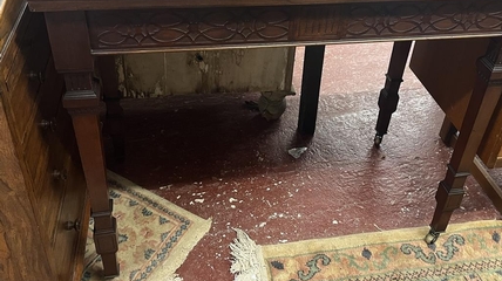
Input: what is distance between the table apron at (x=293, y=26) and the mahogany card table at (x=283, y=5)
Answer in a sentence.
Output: The distance separating the table apron at (x=293, y=26) and the mahogany card table at (x=283, y=5) is roughly 0.05 meters.
